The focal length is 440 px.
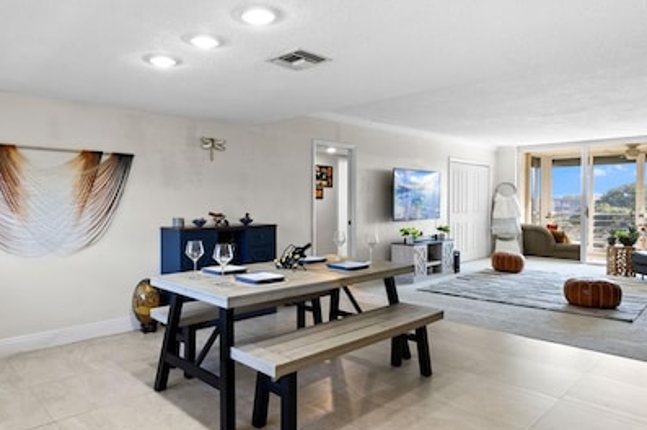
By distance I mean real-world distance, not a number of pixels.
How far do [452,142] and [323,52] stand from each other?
256 inches

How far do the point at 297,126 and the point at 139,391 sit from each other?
3787 millimetres

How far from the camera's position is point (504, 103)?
5436 millimetres

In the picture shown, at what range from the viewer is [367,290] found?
6288mm

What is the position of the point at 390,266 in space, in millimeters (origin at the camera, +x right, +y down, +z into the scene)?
(491, 390, 3434)

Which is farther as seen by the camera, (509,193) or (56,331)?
(509,193)

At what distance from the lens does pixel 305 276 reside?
2923mm

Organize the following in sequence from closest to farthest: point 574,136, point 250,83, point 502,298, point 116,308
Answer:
point 250,83, point 116,308, point 502,298, point 574,136

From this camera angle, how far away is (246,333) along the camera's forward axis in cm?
420

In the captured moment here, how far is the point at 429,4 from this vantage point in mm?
2101

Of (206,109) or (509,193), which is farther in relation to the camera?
(509,193)

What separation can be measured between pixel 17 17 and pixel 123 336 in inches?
114

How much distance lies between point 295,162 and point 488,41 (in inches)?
132

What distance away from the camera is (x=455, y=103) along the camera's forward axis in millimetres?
5397

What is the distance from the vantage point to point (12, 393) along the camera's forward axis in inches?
107

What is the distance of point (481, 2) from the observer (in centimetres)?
211

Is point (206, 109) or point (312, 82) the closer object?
point (312, 82)

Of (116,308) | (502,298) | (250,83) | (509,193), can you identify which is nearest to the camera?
(250,83)

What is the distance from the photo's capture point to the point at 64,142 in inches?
145

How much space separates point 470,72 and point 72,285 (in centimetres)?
372

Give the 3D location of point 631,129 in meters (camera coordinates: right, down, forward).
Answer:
(4.90, -1.38, 7.63)

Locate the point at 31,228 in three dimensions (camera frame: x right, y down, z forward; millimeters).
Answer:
(-2478, 117, 3507)

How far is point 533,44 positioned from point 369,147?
4.15m
